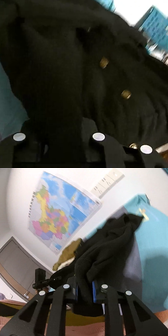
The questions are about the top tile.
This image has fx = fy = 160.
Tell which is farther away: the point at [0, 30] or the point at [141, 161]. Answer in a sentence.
Of the point at [0, 30] and the point at [141, 161], the camera is farther from the point at [0, 30].

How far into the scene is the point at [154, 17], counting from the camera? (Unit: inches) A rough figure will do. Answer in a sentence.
The distance from the camera to the point at [154, 17] is 34 inches.

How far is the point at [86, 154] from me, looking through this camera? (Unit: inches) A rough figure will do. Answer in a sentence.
The distance between the camera and the point at [86, 154] comes out to 3 inches.

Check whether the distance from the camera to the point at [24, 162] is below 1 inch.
no

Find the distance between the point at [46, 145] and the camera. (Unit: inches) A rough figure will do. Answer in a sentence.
The point at [46, 145] lies at roughly 3 inches from the camera.

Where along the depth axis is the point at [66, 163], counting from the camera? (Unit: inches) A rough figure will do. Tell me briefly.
The point at [66, 163] is at a depth of 3 inches.

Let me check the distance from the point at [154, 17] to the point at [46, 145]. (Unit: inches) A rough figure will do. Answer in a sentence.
From the point at [154, 17] to the point at [46, 145] it is 40 inches.

